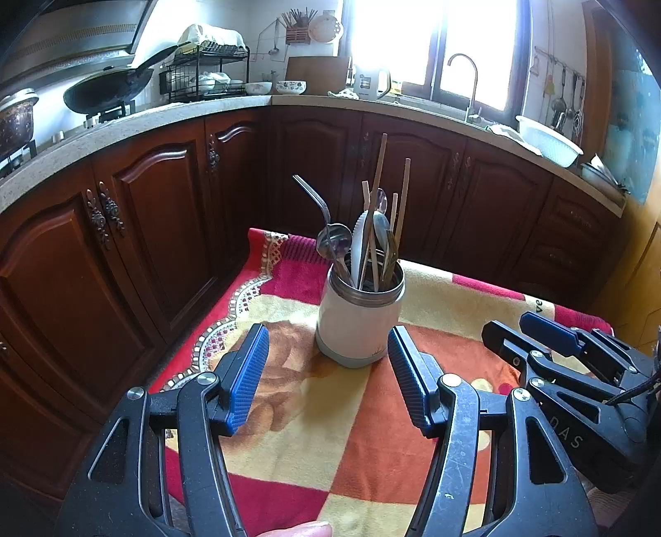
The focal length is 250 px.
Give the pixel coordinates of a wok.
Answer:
(107,91)

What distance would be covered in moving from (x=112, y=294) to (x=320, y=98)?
975mm

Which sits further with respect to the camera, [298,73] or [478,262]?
[298,73]

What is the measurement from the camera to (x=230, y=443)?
0.735 feet

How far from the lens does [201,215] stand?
0.787m

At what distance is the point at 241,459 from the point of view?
0.210 metres

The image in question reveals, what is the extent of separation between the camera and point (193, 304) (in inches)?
34.19

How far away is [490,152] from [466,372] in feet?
2.767

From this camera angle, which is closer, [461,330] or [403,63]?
[461,330]

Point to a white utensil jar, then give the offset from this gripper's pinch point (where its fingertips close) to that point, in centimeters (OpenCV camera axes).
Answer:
[357,326], offset (3.4, 2.7, 14.3)

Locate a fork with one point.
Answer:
[317,200]

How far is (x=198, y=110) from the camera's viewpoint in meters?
0.568

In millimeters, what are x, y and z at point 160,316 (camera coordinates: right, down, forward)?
(-544, 150, 699)

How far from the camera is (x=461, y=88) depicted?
105.1 centimetres

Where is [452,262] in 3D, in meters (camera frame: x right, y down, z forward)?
(0.584, -0.036, 1.087)

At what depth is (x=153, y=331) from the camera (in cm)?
67.2

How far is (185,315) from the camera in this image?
0.827 m

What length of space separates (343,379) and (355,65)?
1.411m

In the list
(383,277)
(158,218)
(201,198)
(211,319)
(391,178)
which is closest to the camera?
(383,277)

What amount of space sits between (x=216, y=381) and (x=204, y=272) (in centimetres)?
92.4
